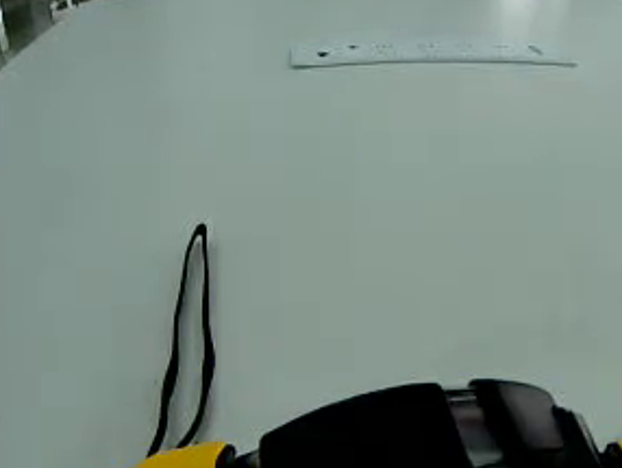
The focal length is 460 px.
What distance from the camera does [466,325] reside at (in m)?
0.18

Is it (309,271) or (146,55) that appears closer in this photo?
(309,271)

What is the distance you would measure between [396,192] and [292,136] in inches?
3.59

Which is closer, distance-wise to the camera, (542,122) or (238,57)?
(542,122)

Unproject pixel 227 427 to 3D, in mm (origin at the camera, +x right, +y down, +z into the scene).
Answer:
(-34, 69, 158)

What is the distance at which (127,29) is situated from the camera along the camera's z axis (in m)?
0.57

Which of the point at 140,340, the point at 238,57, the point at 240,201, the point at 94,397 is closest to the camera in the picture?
the point at 94,397

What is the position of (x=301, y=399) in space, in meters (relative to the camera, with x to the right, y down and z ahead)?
(-0.006, 0.061, 0.164)

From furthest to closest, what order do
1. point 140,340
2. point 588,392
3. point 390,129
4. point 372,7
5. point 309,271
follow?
point 372,7 → point 390,129 → point 309,271 → point 140,340 → point 588,392

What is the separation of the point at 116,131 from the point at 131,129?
0.046 feet

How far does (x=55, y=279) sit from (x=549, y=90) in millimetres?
400

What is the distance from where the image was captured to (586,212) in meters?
0.23

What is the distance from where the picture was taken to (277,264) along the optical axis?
21.7 centimetres

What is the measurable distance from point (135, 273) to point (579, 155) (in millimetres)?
284

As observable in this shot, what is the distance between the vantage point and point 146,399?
16.9 centimetres

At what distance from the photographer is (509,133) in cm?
29.3

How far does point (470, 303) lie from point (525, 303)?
2.5 centimetres

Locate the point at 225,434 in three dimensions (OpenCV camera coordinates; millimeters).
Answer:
(-35, 71, 156)

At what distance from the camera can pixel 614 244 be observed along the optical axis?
8.09 inches

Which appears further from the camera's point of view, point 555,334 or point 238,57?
point 238,57

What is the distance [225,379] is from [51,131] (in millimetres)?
303

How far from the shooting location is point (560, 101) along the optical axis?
336 millimetres

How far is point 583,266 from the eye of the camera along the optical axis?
197 mm
